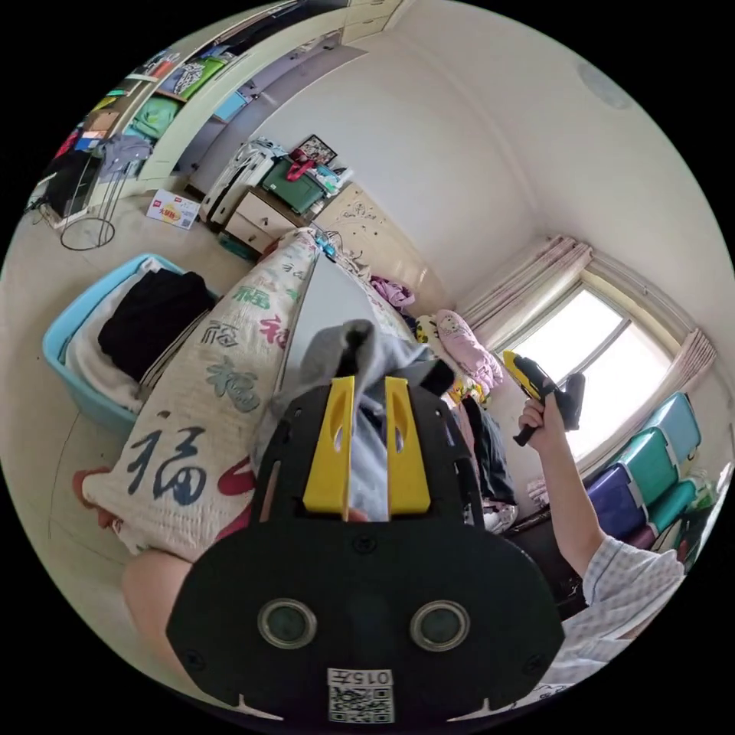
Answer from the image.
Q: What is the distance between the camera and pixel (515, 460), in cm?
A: 150.3 cm from the camera.
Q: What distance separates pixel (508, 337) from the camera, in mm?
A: Maybe 2061 mm.
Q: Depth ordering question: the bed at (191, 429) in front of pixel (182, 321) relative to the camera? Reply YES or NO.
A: YES.
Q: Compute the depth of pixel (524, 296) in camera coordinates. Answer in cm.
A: Around 189.1 cm.
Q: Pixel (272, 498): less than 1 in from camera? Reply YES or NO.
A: NO.
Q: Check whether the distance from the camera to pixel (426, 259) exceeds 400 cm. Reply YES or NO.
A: NO.
